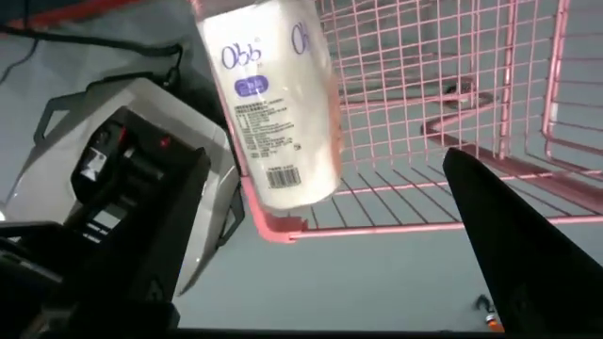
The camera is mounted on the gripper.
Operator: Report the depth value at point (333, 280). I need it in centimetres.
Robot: 108.8 centimetres from the camera.
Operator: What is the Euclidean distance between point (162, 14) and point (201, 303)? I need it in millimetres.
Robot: I'd say 999 millimetres.
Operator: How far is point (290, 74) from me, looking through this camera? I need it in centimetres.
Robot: Roughly 22.0 centimetres from the viewpoint.
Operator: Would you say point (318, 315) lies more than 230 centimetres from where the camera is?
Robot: Nope.
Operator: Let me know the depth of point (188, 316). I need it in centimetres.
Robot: 123.2 centimetres.
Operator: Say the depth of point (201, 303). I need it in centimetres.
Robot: Roughly 118.5 centimetres from the viewpoint.
